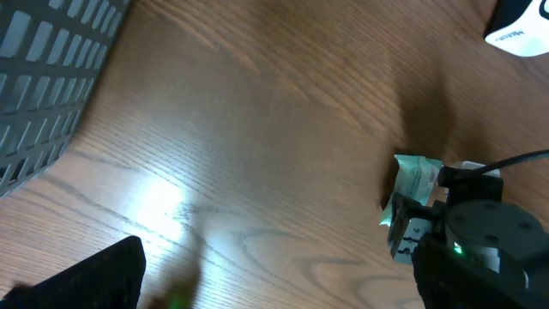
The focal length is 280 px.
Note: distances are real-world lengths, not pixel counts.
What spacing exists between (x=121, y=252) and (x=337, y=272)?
16.55 inches

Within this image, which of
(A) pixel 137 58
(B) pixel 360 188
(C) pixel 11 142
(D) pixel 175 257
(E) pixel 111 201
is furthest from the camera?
(B) pixel 360 188

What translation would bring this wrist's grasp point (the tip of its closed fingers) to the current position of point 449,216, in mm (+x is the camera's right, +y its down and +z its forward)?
(143, 17, 132)

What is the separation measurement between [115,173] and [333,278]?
1.164 ft

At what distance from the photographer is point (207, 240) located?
1.286 feet

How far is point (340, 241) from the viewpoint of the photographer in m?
0.432

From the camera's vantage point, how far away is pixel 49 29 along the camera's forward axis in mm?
181

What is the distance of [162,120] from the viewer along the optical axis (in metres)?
0.349

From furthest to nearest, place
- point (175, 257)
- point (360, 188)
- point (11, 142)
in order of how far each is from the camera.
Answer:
point (360, 188) → point (175, 257) → point (11, 142)

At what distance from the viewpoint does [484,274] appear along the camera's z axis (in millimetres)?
68

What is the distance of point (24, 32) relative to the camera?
0.160m

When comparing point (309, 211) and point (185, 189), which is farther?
point (309, 211)

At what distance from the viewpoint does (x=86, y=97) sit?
0.305m

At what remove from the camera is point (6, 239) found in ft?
1.126

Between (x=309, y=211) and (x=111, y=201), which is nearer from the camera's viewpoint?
(x=111, y=201)

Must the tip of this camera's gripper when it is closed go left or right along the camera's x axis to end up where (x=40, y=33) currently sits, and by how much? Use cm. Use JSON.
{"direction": "left", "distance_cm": 14.8}

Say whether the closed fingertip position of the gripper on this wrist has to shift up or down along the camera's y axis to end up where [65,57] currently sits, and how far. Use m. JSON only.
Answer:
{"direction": "up", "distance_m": 0.110}

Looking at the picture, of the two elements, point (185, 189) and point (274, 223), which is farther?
point (274, 223)

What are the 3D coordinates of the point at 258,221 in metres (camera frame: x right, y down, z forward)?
(-0.025, 0.096, 0.401)

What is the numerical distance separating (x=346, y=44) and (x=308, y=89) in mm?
80

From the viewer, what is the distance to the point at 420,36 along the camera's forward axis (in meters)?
0.391

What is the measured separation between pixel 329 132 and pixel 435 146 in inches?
6.95

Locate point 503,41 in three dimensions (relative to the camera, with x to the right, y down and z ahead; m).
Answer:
(0.328, -0.163, 0.397)

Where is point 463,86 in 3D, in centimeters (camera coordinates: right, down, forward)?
(28.5, -10.5, 41.9)

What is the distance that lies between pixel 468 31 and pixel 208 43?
0.373 m

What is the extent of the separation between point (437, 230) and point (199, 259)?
0.306m

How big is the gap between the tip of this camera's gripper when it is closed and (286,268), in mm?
357
